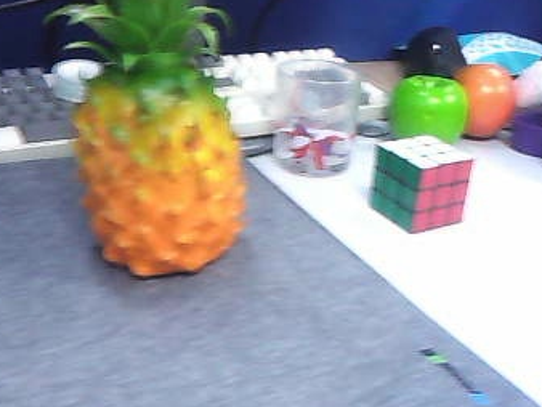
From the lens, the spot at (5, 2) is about 70.2 cm away.
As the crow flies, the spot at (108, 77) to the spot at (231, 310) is 14.7 cm.
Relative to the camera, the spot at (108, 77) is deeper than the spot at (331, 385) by 5.8 cm.
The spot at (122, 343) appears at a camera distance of 37.9 cm.
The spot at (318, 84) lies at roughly 61.6 cm from the camera.
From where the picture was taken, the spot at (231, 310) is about 41.3 cm away.
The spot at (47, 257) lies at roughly 45.9 cm from the camera.
